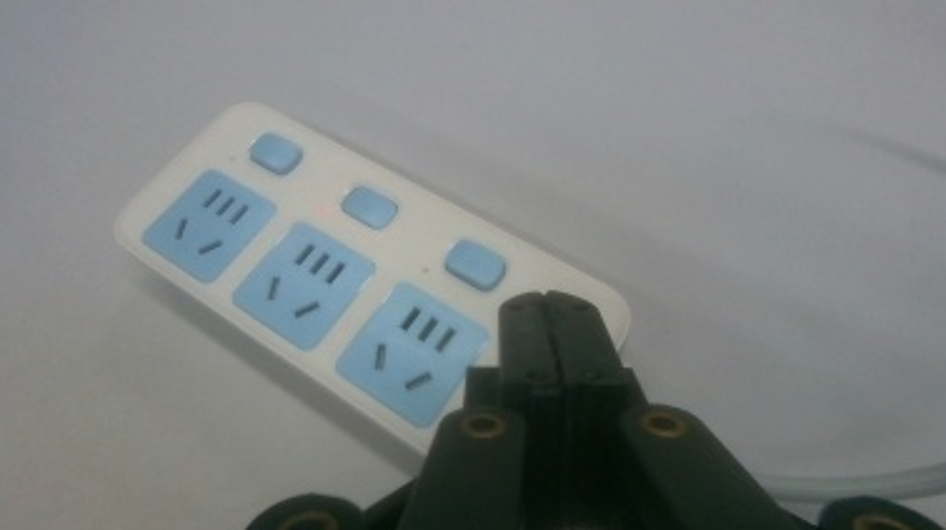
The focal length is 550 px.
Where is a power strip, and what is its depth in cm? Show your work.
Location: (334, 258)
Edges: (316, 380), (421, 186)
Size in the image = √((421 − 316)² + (380 − 186)²) = 221 px
Actual size ≈ 7.1 cm
Distance = focal length × actual size ÷ size in the image = 550 × 7.1 ÷ 221 = 17.7 cm
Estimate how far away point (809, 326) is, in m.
0.188
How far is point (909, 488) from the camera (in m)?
0.159
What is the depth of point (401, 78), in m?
0.241
